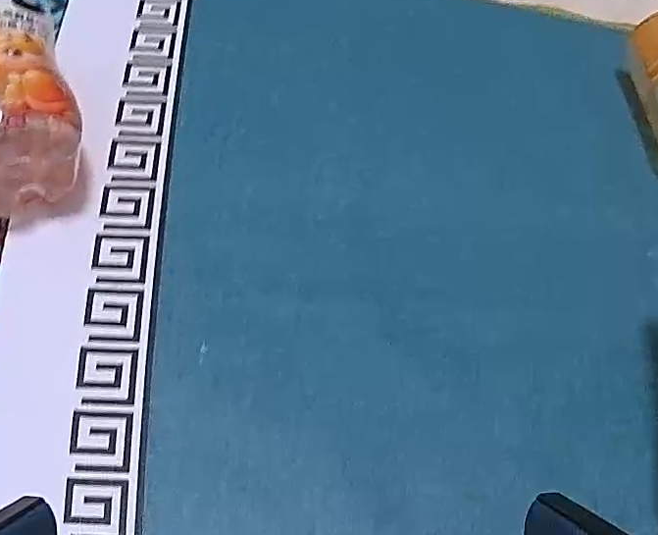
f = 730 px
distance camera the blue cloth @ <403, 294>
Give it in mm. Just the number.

290

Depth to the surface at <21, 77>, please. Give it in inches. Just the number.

9.5

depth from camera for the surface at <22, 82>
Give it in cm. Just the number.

23.9

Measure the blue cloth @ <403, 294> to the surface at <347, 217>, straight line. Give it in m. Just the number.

0.041

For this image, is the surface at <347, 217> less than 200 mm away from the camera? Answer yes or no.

no

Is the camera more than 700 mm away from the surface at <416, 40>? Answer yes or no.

no

